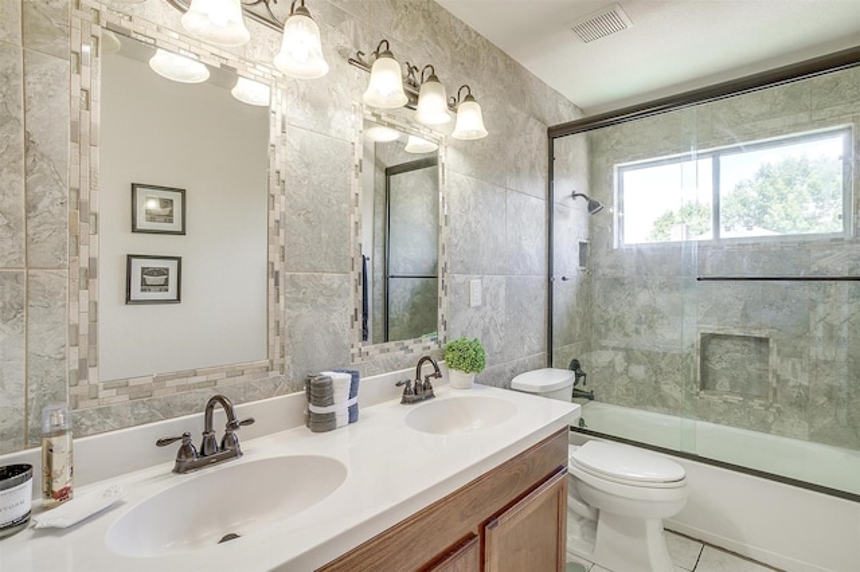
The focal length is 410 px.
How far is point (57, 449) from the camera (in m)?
0.775
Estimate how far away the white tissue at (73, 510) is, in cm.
73.3
